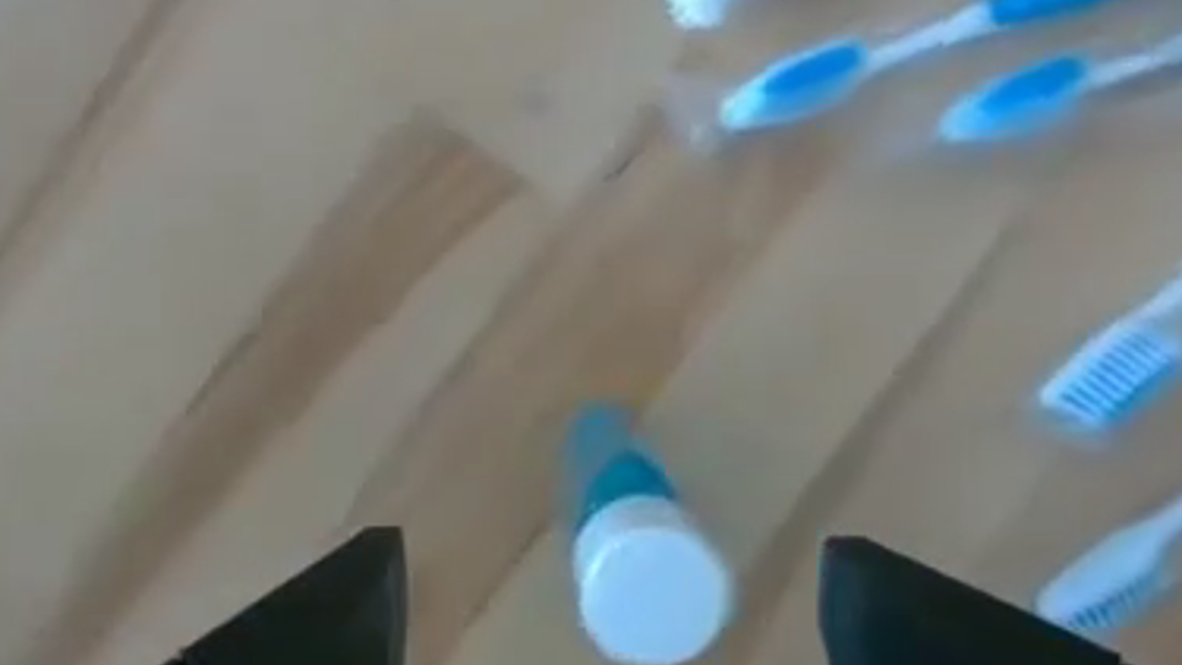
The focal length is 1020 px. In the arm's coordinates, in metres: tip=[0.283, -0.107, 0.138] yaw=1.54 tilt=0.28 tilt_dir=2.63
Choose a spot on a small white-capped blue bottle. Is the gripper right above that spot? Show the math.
Small white-capped blue bottle: pixel (631, 553)
Where the gripper would land: (497, 424)
Gap right in the picture ≈ 0.010 m
Gap up in the picture ≈ -0.008 m
Picture right, in the arm's axes = (cos(yaw), sin(yaw)) = (cos(1.54), sin(1.54)) = (0.031, 1.000)
Picture up, in the arm's axes = (-sin(yaw), cos(yaw)) = (-1.000, 0.031)
Move = gap right × picture right + gap up × picture up = 0.010 × (0.031, 1.000) + (-0.008) × (-1.000, 0.031) = (0.008, 0.010) m
New position = tip + move = (0.283, -0.107) + (0.008, 0.010) = (0.291, -0.097) m
Length of the move = √(0.008² + 0.010²) = 0.013 m
Lined up (within 0.02 m)? 0.013 < 0.02, so yes
